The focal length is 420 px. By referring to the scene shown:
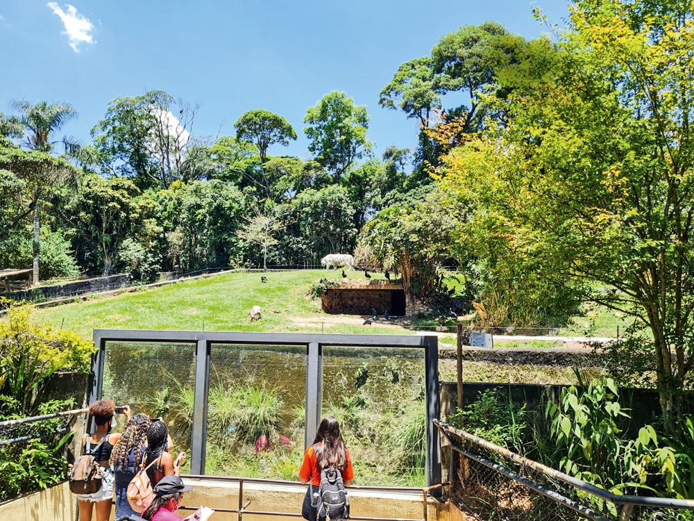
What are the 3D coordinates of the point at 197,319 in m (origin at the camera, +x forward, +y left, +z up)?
(17.06, 6.08, -2.38)

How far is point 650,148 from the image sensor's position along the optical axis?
14.3 ft

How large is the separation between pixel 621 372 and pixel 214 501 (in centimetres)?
518

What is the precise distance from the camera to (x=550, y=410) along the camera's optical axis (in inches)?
165

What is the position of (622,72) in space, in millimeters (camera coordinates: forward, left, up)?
(4676, -3065, 2091)

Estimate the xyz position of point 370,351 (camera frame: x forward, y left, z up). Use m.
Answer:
(4.99, -0.28, -1.08)

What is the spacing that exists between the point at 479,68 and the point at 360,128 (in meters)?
14.6

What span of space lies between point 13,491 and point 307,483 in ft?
11.7

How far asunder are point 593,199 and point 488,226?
1934 mm

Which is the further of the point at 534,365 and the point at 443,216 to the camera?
the point at 443,216

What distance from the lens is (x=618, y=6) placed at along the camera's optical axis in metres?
4.96

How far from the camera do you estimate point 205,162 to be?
4981 cm

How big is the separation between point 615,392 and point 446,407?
1646 millimetres

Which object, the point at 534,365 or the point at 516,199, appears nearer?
the point at 516,199

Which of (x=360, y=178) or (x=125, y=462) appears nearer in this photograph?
(x=125, y=462)

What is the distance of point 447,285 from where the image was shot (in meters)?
19.1

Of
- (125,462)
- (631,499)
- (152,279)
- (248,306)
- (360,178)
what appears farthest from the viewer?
(360,178)

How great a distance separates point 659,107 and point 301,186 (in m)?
38.5

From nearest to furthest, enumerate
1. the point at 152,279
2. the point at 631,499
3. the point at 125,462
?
1. the point at 631,499
2. the point at 125,462
3. the point at 152,279

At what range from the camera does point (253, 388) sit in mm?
5211

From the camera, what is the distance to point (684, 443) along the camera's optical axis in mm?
4418

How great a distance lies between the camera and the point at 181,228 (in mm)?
36281

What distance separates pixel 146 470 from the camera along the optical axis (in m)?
3.31
